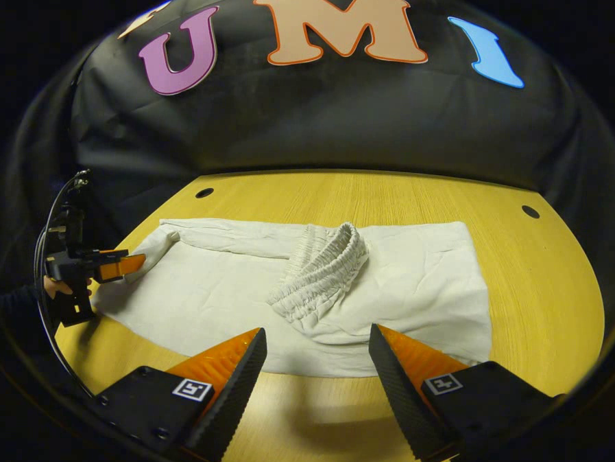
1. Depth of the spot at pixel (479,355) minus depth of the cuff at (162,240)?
About -10.4 inches
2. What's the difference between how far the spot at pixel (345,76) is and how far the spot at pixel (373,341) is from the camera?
About 9.2 inches
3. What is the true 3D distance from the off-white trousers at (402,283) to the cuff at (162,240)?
About 17.7 inches
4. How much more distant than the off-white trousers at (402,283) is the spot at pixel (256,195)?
About 11.9 inches
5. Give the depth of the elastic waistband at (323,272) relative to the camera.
About 8.3 inches
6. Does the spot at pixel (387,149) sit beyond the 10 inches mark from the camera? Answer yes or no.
Yes
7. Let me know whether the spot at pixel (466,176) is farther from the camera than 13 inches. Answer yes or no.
Yes
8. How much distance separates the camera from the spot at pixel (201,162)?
About 22.9 inches
